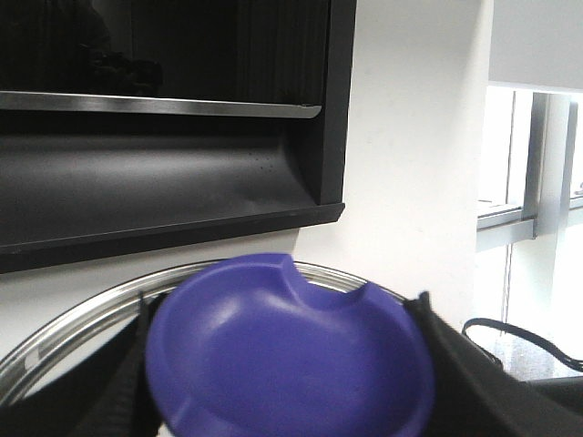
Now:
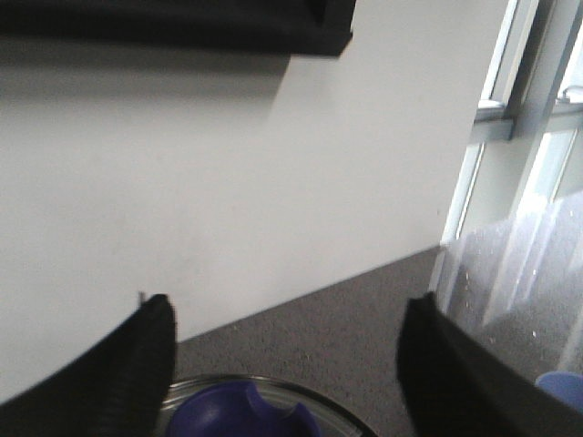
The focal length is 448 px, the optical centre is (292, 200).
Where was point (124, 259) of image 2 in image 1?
hidden
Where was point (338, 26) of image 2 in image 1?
[332, 202]
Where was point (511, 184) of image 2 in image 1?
[546, 281]
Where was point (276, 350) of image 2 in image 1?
out of view
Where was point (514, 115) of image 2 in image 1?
[532, 214]
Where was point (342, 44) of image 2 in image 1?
[338, 213]
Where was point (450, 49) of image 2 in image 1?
[437, 189]
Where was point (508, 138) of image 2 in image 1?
[533, 236]
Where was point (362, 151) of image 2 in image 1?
[374, 282]
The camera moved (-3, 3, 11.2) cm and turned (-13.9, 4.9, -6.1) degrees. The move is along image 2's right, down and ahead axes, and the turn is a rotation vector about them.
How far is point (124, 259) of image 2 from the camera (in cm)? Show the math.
In image 1: hidden, so can't triangulate
Estimated depth ≈ 41.0 cm
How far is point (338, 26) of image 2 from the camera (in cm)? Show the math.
In image 1: (332, 202)
Lens distortion: small
With the camera's turn undone = (332, 202) rotated by (13.9, -4.9, 6.1) degrees = (300, 94)
Shift in y = 94 - 26 = 68 px
Pixels from centre = 94 - 200 = -106 px
Depth = (focal length · move down - pixels from centre · move ahead) / shift = (448 · 3 - (-106) · 11.2) / 68 = (1344 - (-1187.2)) / 68 = 2531.2 / 68 = 37.2 cm
